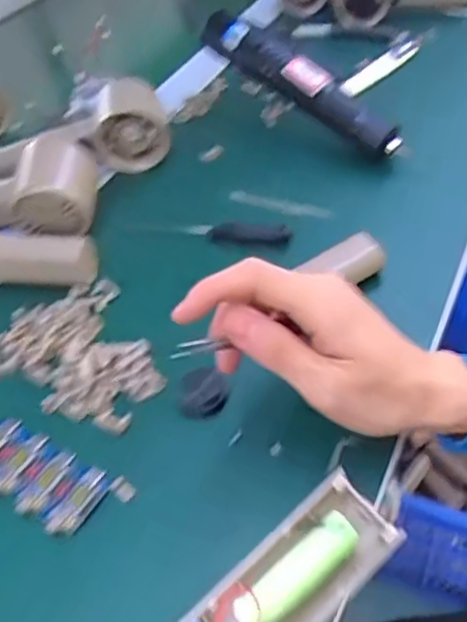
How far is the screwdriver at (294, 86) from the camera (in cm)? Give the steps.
Edge pixels: (208, 17), (396, 151)
Real size across the line of sight ~ 20.0 cm
Size in pixels = sqrt((396 - 208)**2 + (151 - 17)**2) = 231 px
Focal length ~ 610 px
Depth = focal length * real size / size in pixels = 610 * 20.0 / 231 = 52.8 cm
